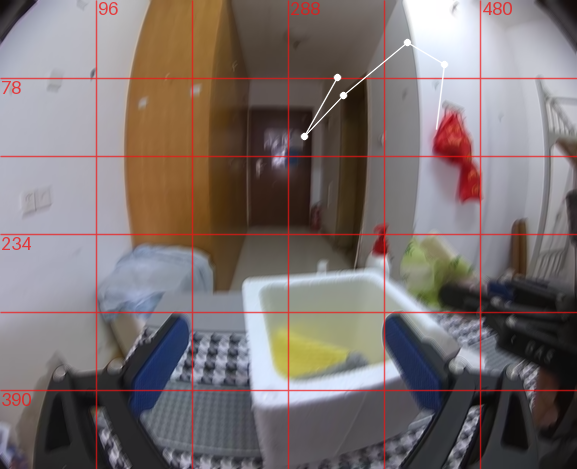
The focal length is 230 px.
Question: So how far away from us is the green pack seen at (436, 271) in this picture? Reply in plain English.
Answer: Approximately 14.8 cm.

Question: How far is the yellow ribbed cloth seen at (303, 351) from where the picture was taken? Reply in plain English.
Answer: Somewhere near 26.5 cm.

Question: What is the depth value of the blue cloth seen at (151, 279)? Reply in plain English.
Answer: It's 103.6 cm away.

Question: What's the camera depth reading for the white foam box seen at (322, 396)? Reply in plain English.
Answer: 11.9 cm, roughly.

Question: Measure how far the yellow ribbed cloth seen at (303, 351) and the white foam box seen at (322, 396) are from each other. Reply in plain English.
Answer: It comes to 15.3 cm.

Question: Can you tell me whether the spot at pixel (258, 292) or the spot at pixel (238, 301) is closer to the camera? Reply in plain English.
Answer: The spot at pixel (258, 292) sits closer.

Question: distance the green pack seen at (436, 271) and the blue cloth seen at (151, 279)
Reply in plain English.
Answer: Roughly 122.0 cm.

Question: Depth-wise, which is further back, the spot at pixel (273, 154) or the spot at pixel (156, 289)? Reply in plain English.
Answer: The spot at pixel (273, 154) lies farther out.

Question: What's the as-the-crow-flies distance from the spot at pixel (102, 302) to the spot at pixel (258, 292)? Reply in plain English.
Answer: That's roughly 113.3 cm.

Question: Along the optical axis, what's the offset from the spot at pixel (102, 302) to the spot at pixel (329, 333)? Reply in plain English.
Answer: Approximately -57.9 cm.

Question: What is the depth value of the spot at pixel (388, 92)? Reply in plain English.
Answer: 149.2 cm.

